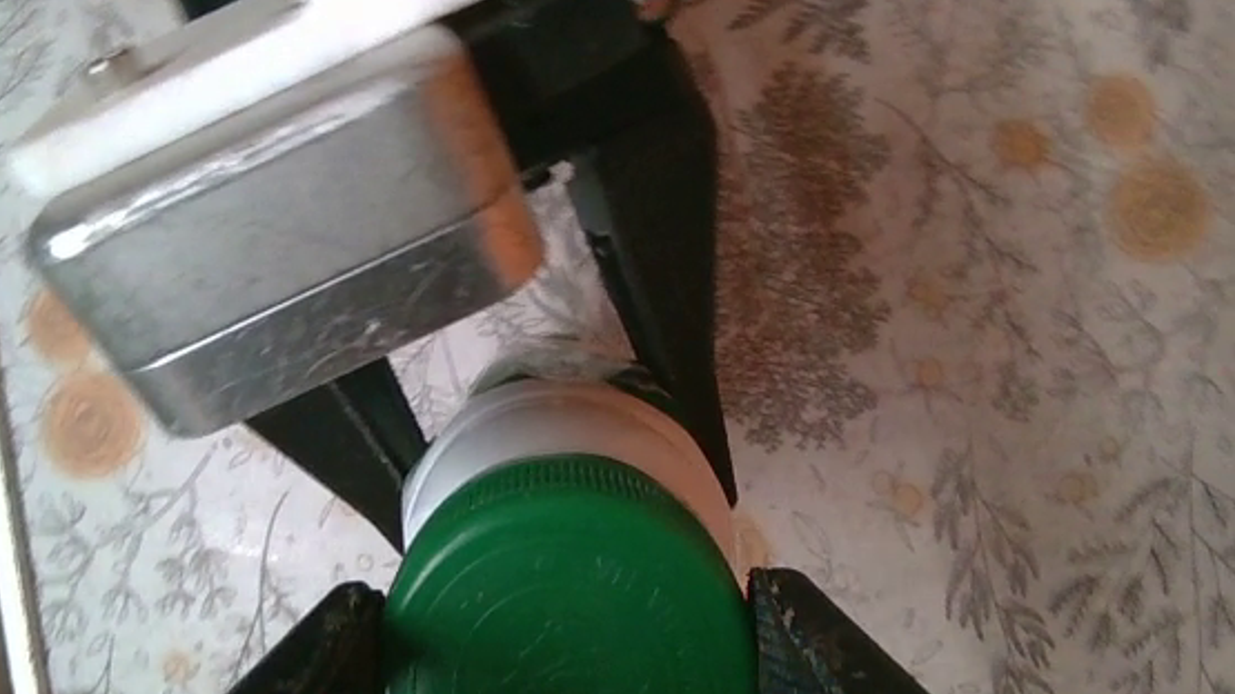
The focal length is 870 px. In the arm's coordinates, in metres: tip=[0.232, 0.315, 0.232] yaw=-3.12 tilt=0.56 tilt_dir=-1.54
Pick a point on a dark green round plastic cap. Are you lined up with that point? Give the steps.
Dark green round plastic cap: pixel (570, 679)
Spot straight below the gripper: (562, 620)
Offset right in the image ≈ 0.001 m
Offset up in the image ≈ -0.005 m
Image right, in the arm's axes = (cos(yaw), sin(yaw)) = (cos(-3.12), sin(-3.12)) = (-1.000, -0.022)
Image up, in the arm's axes = (-sin(yaw), cos(yaw)) = (0.022, -1.000)
Move = offset right × image right + offset up × image up = 0.001 × (-1.000, -0.022) + (-0.005) × (0.022, -1.000) = (-0.001, 0.005) m
Goal = tip + move = (0.232, 0.315) + (-0.001, 0.005) = (0.231, 0.320) m
Distance to move = √((-0.001)² + 0.005²) = 0.005 m
Lined up (within 0.02 m)? 0.005 < 0.02, so yes
